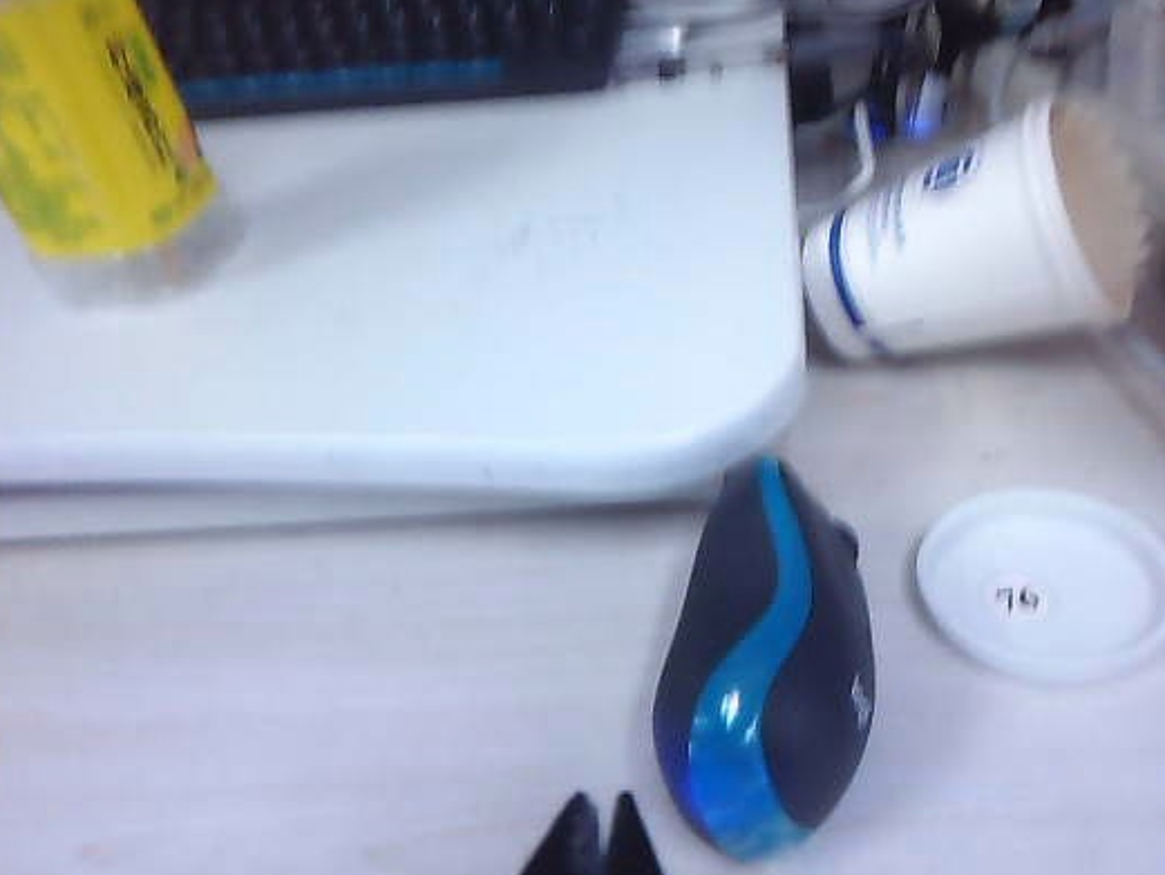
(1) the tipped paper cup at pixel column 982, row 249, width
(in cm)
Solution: Somewhere near 6.7cm.
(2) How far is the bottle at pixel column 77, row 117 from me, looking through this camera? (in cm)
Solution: I'd estimate 31.5cm.
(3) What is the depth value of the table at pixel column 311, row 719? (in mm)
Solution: 278mm from the camera.
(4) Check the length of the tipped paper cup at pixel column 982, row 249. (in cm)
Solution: It's about 11.1cm long.
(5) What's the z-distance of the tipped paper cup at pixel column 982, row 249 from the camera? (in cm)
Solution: Estimated at 31.1cm.
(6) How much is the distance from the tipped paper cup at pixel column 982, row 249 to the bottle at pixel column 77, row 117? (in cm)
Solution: roughly 28.2cm
